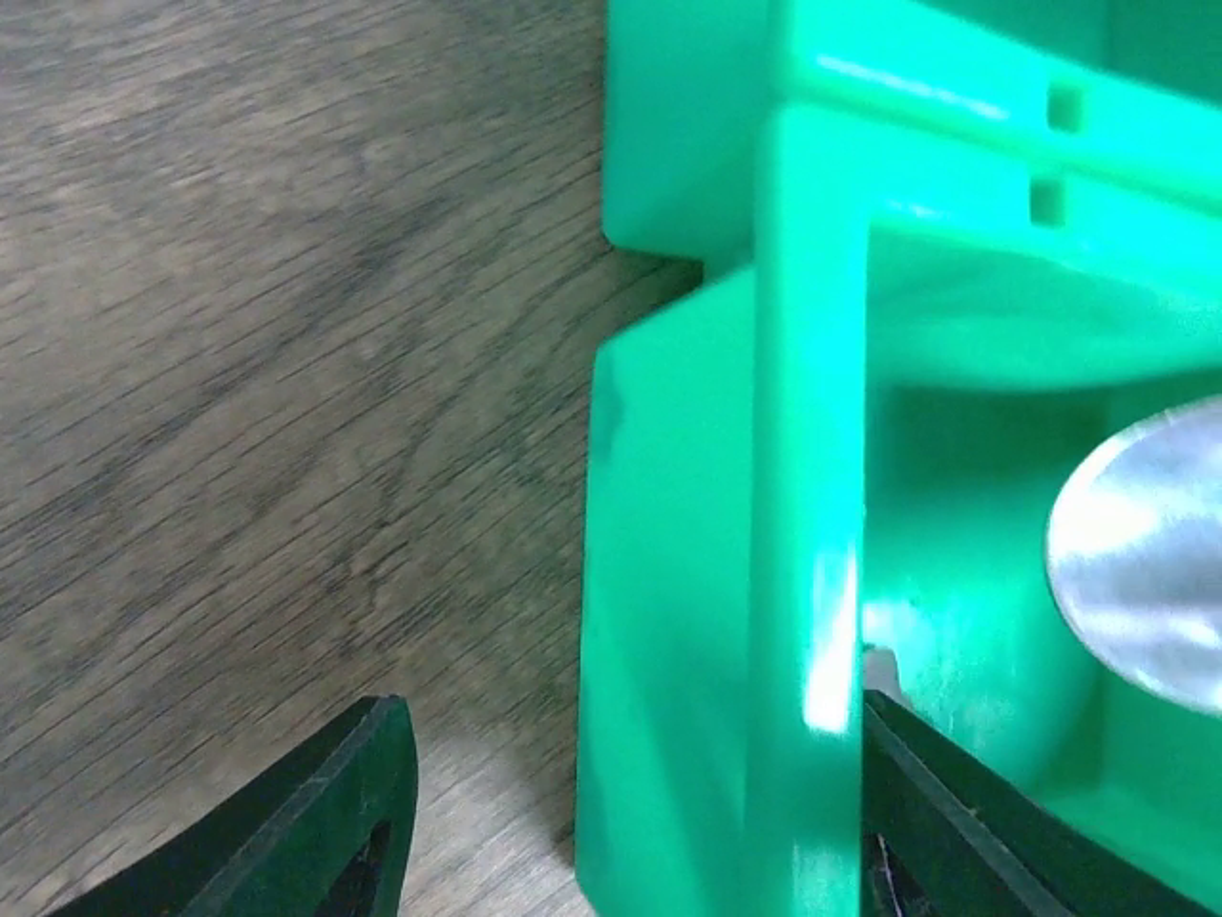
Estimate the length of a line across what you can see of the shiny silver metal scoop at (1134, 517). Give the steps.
Actual size ≈ 4.4 cm
Edge pixels: (1134, 426), (1134, 681)
Size in pixels = 681 - 426 = 255 px
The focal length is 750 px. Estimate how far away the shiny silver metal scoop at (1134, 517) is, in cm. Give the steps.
Depth = focal length · actual size / size in pixels = 750 · 4.4 / 255 = 12.9 cm
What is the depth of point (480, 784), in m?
0.135
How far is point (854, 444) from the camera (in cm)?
7.4
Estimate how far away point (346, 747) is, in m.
0.076
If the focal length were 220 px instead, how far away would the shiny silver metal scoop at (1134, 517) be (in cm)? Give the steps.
Depth = focal length · actual size / size in pixels = 220 · 4.4 / 255 = 3.8 cm
